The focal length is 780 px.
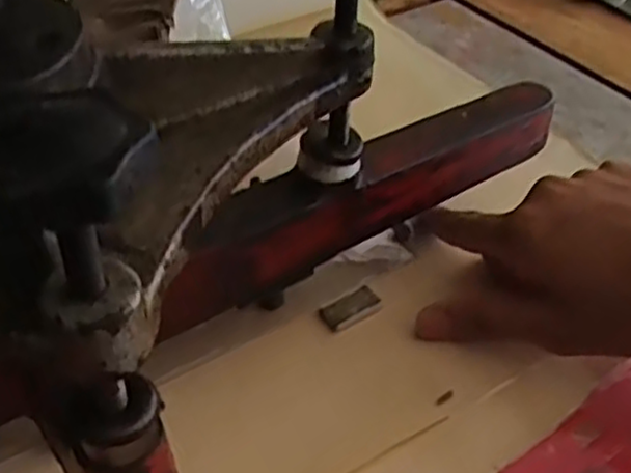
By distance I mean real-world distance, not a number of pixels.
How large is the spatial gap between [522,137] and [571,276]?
0.288 feet

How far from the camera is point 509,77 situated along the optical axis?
497 mm

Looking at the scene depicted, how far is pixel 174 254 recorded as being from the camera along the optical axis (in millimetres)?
201

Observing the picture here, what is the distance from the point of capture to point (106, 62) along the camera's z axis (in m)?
0.216

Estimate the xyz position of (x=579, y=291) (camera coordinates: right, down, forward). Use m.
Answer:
(0.101, 0.021, 0.294)

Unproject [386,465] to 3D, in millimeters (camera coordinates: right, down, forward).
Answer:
(26, 84, 285)

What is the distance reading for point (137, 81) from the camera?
225 millimetres

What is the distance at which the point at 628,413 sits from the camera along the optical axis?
0.305 metres

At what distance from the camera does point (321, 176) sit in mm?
296

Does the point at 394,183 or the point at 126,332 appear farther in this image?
the point at 394,183

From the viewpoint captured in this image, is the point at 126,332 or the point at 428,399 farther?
the point at 428,399

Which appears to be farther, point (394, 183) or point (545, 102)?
point (545, 102)

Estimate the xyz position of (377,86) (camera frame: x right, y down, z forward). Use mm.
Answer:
(40, -97, 501)

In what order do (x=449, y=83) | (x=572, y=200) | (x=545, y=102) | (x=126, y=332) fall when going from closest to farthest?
(x=126, y=332) < (x=572, y=200) < (x=545, y=102) < (x=449, y=83)

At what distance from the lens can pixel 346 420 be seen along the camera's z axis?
0.978ft

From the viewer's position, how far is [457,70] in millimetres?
503

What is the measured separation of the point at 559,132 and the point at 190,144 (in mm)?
286

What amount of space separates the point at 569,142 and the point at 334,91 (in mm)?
228

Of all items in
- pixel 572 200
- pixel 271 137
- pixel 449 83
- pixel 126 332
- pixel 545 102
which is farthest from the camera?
pixel 449 83

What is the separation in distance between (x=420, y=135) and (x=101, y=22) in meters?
0.140

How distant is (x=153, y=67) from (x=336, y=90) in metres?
0.066

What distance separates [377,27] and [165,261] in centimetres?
38.1

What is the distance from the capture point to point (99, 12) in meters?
0.321
